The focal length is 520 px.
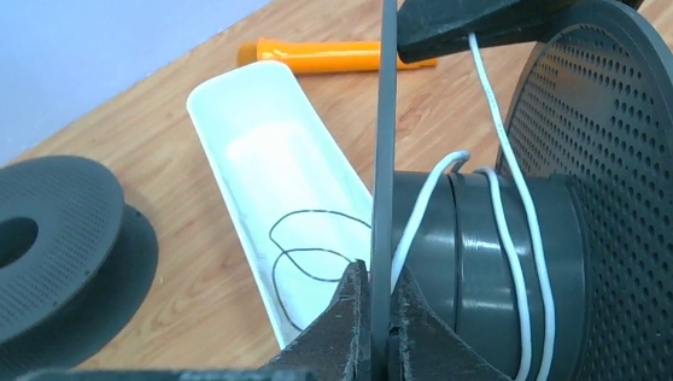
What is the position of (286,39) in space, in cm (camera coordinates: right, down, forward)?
(-6.4, -19.8, 70.4)

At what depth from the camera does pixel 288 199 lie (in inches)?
20.02

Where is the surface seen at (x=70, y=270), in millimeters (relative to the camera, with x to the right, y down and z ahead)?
(-201, 62, 414)

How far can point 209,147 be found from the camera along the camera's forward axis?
18.77 inches

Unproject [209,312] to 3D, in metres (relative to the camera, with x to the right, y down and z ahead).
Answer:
(-0.105, 0.103, 0.443)

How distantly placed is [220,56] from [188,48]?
0.174ft

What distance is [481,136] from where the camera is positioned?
518 mm

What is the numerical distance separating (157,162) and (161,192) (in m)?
0.048

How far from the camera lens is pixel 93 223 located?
0.443 metres

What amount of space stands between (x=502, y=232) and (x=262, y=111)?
17.33 inches

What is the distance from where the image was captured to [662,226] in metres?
0.106

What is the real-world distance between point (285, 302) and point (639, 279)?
1.123 ft

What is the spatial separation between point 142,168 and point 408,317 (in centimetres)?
53.3

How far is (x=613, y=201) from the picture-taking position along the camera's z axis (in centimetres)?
12.8

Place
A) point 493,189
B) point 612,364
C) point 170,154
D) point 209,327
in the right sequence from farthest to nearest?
point 170,154 > point 209,327 > point 493,189 > point 612,364

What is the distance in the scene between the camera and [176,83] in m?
0.680

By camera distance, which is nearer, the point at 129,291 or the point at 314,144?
the point at 129,291

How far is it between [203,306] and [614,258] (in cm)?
37.8

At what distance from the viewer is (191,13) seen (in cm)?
70.8

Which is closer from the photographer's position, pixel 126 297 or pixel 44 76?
pixel 126 297

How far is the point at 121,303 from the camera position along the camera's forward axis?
45.9cm

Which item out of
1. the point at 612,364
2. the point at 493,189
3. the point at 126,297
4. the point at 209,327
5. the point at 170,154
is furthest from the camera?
the point at 170,154

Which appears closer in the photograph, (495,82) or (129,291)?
(129,291)
